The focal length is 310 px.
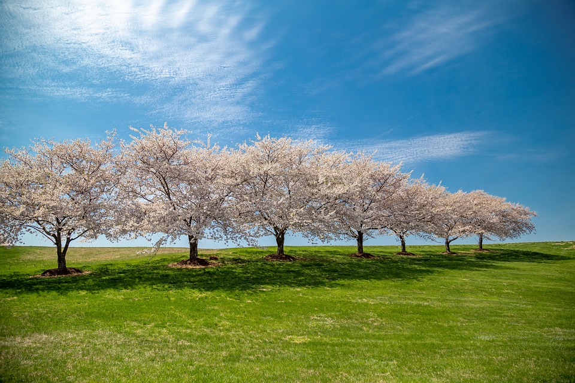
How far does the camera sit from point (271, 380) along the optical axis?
9750 mm

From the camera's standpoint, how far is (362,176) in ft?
137

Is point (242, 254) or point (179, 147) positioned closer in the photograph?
point (179, 147)

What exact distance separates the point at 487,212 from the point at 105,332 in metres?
66.0

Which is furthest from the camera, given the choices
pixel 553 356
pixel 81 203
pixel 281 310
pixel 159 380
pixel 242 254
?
pixel 242 254

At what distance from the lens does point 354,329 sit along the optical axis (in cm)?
1573

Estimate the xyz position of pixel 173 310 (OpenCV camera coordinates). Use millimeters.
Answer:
(-6596, 6873, 18047)

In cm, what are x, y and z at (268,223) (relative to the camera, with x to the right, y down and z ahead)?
(-212, 359, 3500)

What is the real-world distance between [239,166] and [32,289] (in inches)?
787

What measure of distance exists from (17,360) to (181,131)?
24.3 m

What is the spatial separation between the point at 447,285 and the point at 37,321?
95.8ft

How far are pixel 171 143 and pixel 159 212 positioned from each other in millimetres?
7346

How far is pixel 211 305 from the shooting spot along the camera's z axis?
19.2 meters

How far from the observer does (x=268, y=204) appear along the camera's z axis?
3259 cm

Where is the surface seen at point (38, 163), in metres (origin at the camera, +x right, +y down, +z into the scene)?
(-23.53, -2.68, 29.45)

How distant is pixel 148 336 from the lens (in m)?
14.0

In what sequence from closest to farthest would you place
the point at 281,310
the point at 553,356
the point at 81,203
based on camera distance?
the point at 553,356 → the point at 281,310 → the point at 81,203

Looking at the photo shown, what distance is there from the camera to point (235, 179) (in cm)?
3416

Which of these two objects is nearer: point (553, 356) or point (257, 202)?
point (553, 356)

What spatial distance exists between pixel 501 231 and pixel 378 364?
208 ft

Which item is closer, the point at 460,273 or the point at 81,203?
the point at 81,203

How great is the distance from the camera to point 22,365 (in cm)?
1027

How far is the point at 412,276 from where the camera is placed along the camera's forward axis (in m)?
30.9
